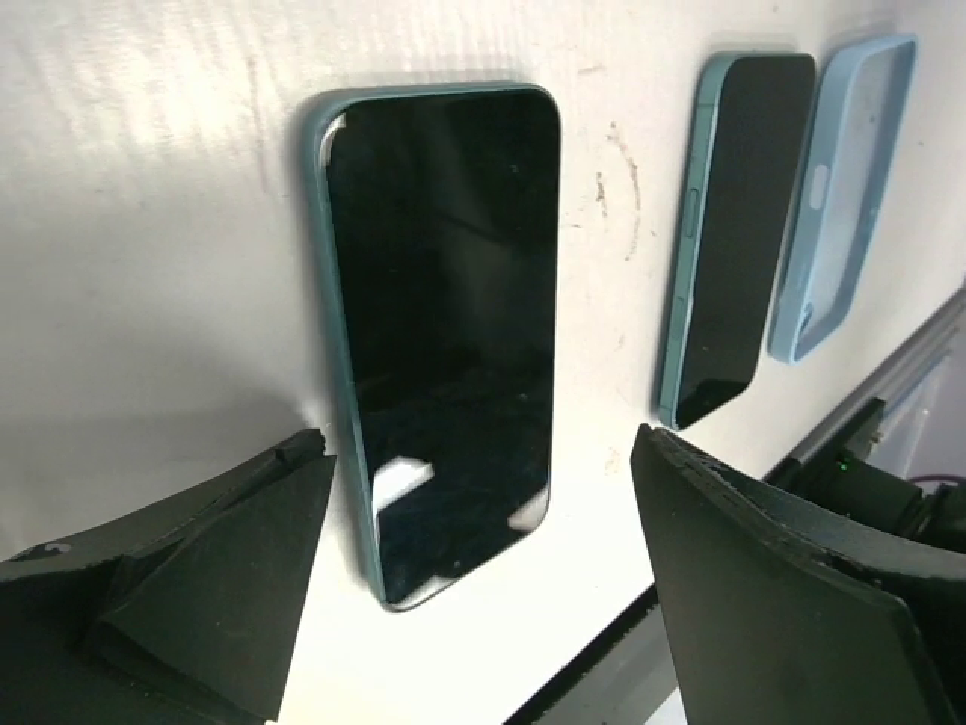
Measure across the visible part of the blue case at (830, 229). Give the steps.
Physical size ≈ 14.6 cm
Edges: (800, 360), (875, 40)
Size in the image = sqrt((875 - 800)^2 + (360 - 40)^2) = 329 px
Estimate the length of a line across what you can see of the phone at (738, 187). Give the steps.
Physical size ≈ 13.8 cm
Edges: (698, 419), (762, 55)
Size in the image = sqrt((762 - 698)^2 + (419 - 55)^2) = 370 px
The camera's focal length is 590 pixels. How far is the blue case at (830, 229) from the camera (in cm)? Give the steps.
Depth = focal length * physical size / size in the image = 590 * 14.6 / 329 = 26.2 cm
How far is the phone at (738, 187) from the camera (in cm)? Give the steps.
Depth = focal length * physical size / size in the image = 590 * 13.8 / 370 = 22.0 cm
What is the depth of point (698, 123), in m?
0.193
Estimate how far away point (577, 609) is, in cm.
26.4
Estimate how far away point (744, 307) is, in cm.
24.3
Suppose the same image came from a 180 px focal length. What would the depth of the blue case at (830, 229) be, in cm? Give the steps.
Depth = focal length * physical size / size in the image = 180 * 14.6 / 329 = 8.0 cm
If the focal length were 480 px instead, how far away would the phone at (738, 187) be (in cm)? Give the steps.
Depth = focal length * physical size / size in the image = 480 * 13.8 / 370 = 17.9 cm
